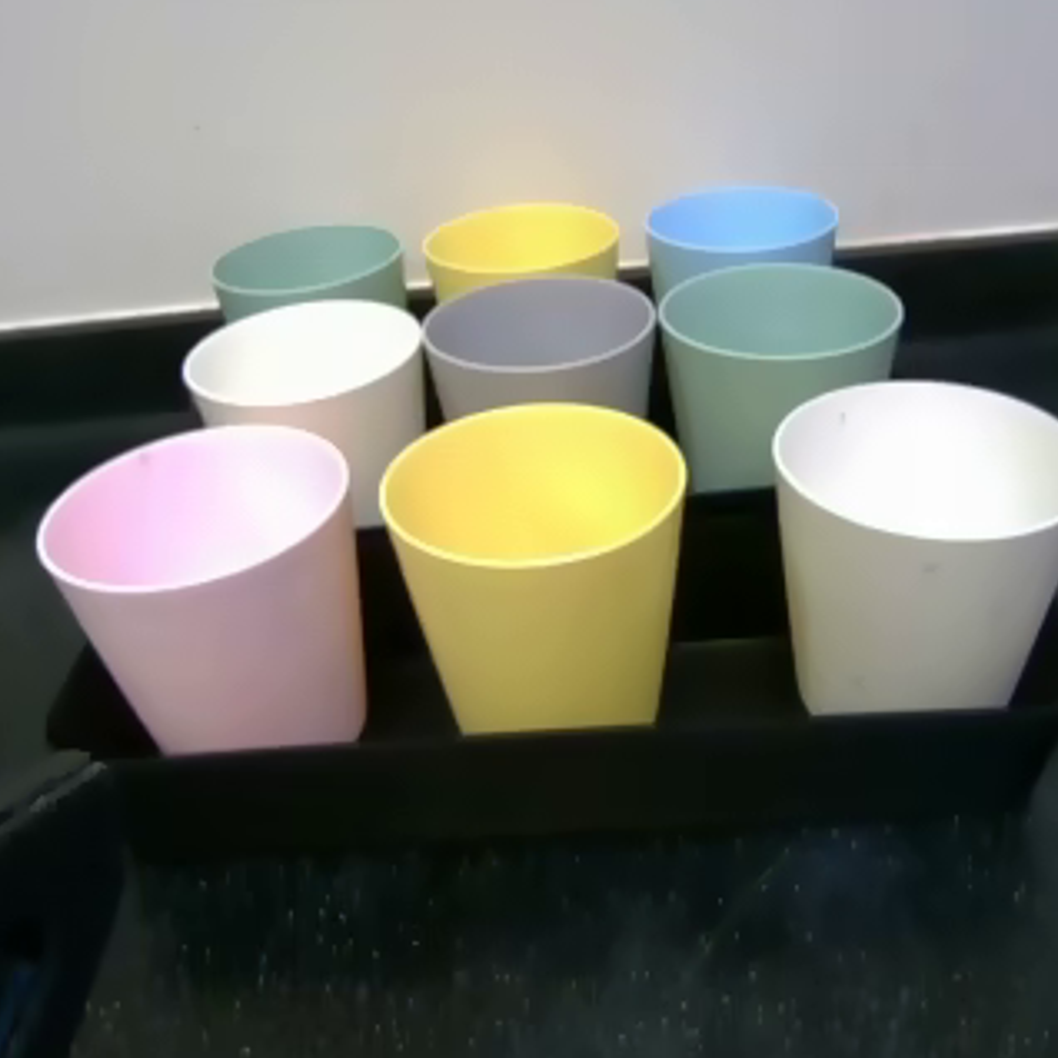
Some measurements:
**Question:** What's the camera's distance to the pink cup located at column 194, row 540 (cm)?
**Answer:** 29.2

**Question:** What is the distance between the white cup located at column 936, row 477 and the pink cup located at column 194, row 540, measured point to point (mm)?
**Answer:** 201

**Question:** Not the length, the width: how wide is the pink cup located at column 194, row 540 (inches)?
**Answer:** 2.6

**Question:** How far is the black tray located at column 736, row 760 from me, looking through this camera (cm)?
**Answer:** 27.1

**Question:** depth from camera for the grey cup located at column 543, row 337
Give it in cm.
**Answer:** 36.9

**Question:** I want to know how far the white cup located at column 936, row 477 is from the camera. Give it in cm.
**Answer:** 29.0

